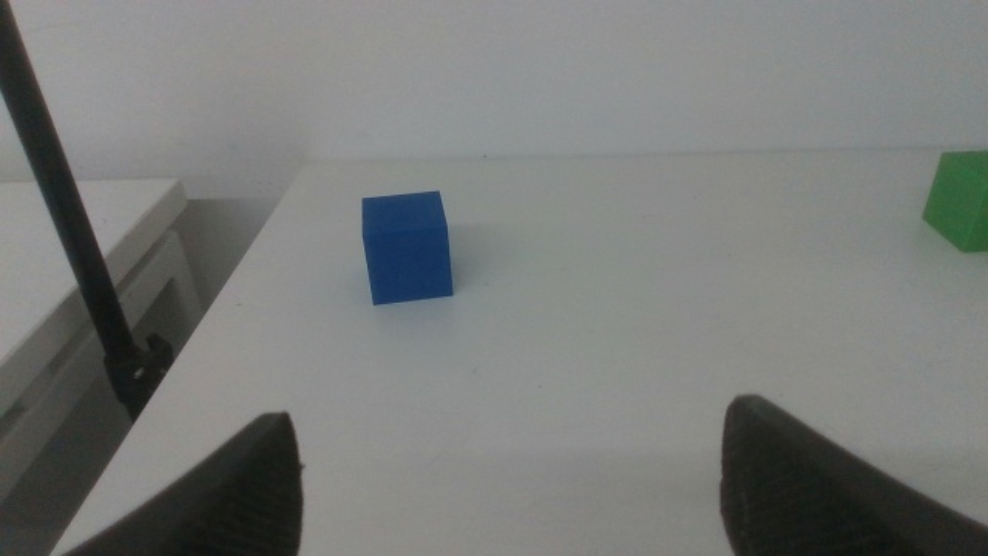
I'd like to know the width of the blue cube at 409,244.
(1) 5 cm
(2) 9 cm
1
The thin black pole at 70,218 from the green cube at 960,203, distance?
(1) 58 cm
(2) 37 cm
1
